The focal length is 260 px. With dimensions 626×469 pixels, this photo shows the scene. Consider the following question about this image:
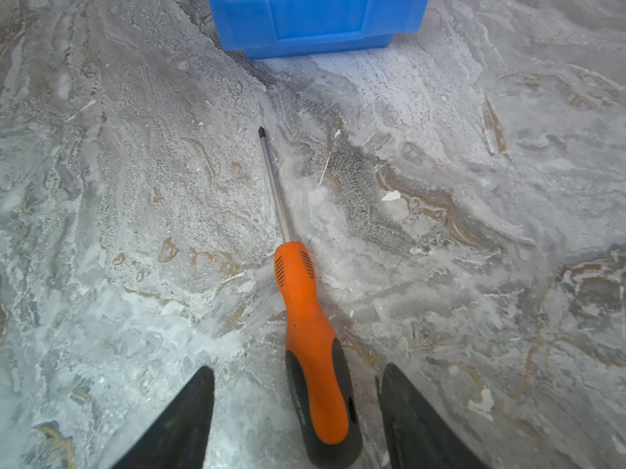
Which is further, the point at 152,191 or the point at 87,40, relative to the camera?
the point at 87,40

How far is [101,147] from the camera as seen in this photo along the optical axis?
0.661 ft

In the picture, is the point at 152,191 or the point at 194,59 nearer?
the point at 152,191

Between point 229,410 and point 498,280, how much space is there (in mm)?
167

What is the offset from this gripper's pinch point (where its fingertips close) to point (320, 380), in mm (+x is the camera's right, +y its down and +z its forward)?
(9, 12, 22)

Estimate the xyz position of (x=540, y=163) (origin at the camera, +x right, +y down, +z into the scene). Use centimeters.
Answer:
(15.4, -4.5, 18.7)

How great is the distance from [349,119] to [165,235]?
15.7 cm

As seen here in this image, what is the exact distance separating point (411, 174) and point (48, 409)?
0.26 meters

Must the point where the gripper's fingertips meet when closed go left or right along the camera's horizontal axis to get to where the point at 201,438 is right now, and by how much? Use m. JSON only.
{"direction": "left", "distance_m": 0.029}

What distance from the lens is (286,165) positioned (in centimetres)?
19.1

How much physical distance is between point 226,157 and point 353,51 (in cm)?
14.3

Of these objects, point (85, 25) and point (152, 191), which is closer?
point (152, 191)

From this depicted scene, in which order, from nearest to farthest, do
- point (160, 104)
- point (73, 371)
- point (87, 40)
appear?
point (73, 371), point (160, 104), point (87, 40)

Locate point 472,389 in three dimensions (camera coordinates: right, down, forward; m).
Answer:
(0.082, 0.076, 0.143)

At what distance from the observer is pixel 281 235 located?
0.17 m

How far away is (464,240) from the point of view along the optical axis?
6.69 inches

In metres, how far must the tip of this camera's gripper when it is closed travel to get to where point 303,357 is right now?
0.03

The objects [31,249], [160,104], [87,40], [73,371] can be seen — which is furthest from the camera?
[87,40]

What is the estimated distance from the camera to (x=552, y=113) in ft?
0.66

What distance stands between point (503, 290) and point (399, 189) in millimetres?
82

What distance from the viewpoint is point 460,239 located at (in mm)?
170

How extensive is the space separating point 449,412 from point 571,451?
0.06 m

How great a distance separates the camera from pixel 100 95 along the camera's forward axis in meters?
0.22

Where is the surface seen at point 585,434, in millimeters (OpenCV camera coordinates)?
(131, 90, 136)

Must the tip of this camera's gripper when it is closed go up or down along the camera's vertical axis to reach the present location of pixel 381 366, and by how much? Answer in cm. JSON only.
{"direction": "down", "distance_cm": 1.9}

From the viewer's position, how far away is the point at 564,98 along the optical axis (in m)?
0.20

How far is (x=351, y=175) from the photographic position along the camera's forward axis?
187mm
